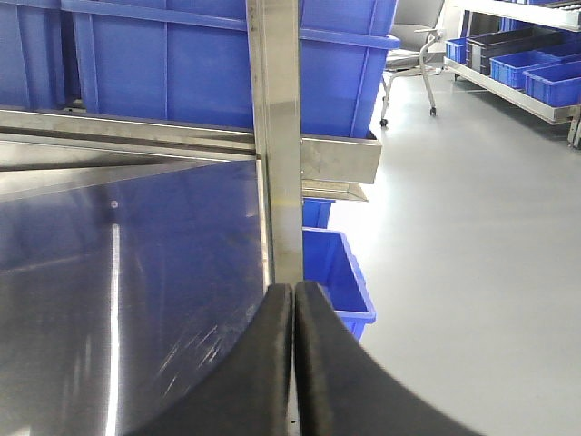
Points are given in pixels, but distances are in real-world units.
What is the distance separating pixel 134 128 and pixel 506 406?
110.5cm

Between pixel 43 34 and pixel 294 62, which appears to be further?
pixel 43 34

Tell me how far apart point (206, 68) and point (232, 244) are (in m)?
0.338

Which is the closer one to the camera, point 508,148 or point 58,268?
point 58,268

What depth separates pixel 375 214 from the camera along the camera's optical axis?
2046 millimetres

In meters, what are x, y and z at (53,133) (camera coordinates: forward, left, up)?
(0.646, 0.336, 0.100)

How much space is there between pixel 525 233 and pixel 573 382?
31.18 inches

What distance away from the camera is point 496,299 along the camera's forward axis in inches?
59.64

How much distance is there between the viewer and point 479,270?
166.1 centimetres

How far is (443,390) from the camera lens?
119.2 centimetres

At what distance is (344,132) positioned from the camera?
28.53 inches

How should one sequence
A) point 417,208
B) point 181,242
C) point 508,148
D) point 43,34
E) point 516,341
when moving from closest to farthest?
point 181,242, point 43,34, point 516,341, point 417,208, point 508,148

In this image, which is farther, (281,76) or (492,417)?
(492,417)

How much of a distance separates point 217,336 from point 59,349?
10.7cm

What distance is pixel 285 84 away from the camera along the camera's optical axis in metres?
0.585

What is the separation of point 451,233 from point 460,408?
2.886 ft

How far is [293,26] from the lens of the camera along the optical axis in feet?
1.813

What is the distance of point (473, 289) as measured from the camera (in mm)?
1560

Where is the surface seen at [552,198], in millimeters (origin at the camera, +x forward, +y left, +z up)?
(2155, -1254, 28)

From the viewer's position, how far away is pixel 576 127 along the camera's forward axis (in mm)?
2736

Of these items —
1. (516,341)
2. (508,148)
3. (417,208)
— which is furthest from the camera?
(508,148)

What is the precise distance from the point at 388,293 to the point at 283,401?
60.87 inches

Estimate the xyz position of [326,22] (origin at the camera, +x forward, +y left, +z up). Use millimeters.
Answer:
(650, -54, 262)
